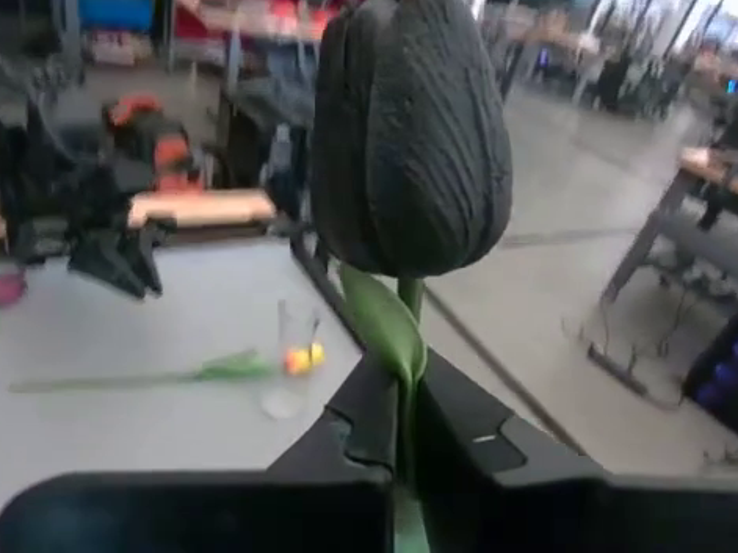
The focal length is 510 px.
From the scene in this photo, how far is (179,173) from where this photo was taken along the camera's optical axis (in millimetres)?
1877

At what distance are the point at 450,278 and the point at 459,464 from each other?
2.547 m

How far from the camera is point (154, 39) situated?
151.15 inches

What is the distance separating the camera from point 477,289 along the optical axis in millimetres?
2561

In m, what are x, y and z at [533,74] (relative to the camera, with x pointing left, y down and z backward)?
(-1.799, -2.218, -5.583)

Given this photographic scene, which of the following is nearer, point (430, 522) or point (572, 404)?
point (430, 522)

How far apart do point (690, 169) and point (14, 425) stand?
2.709 m

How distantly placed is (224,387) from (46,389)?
182mm

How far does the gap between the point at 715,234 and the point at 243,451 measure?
8.811 ft

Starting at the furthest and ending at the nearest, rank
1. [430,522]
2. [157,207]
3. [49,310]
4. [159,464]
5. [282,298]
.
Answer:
1. [157,207]
2. [282,298]
3. [49,310]
4. [159,464]
5. [430,522]

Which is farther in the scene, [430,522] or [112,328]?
[112,328]

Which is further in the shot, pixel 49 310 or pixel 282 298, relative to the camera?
pixel 282 298

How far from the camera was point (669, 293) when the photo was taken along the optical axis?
3.031 m

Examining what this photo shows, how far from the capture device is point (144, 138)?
1732 millimetres

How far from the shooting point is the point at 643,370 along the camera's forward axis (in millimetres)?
2352

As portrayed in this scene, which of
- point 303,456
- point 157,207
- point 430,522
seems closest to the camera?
point 303,456

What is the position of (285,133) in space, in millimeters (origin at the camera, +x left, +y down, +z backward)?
(382, -652, -2305)

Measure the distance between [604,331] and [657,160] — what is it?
11.241ft

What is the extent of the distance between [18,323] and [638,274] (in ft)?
10.411

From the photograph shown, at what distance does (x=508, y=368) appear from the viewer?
211.9cm

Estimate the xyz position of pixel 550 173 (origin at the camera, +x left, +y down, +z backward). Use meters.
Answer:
(-1.494, -0.854, -4.210)

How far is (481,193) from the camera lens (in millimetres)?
87

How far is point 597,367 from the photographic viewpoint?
2287mm
